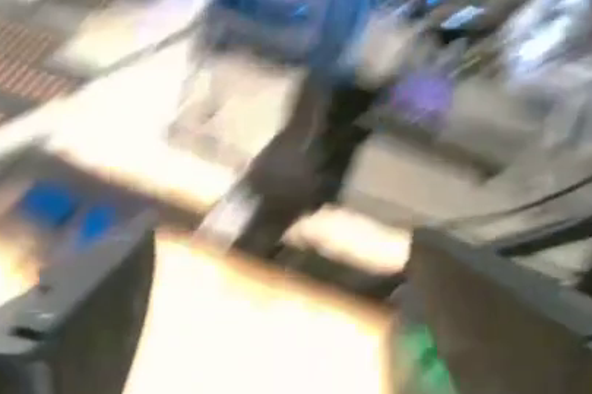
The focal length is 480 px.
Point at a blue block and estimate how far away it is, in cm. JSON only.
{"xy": [48, 205], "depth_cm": 59.9}
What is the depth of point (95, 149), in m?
0.774
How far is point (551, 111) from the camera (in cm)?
309.6
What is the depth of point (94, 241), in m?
0.572
